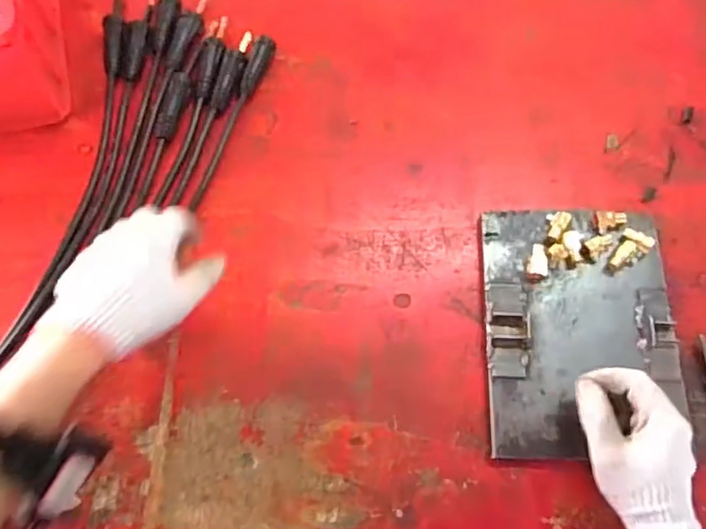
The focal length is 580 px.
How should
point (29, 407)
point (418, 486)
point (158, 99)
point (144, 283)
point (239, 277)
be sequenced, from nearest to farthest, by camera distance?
point (29, 407), point (144, 283), point (418, 486), point (239, 277), point (158, 99)

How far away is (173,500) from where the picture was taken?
53.4 centimetres

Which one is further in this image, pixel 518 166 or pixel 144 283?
pixel 518 166

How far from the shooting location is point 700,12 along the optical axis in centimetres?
73.7

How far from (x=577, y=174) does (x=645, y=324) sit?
0.625 feet

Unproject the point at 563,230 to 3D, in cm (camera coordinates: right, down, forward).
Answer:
(22.3, -3.6, 60.4)

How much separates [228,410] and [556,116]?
507 millimetres

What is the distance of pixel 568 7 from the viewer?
74.6cm

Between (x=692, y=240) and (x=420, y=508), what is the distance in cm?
41.7

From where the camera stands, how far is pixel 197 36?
69.3cm

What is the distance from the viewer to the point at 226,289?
1.962ft

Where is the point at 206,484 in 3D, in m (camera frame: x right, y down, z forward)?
(-0.134, 0.201, 0.540)

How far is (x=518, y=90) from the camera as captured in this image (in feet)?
2.325

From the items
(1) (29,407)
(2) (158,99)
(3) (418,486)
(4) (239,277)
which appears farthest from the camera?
(2) (158,99)

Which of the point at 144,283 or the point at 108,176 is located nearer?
the point at 144,283

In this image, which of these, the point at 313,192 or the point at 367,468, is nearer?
the point at 367,468

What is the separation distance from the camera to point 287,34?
0.693m

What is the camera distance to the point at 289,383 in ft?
1.864

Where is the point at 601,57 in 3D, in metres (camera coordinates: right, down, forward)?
(0.316, -0.263, 0.721)

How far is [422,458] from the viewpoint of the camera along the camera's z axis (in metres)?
0.551

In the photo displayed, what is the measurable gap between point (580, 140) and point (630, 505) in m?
0.411

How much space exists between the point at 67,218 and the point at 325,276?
0.952ft

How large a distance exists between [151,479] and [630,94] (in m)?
0.684
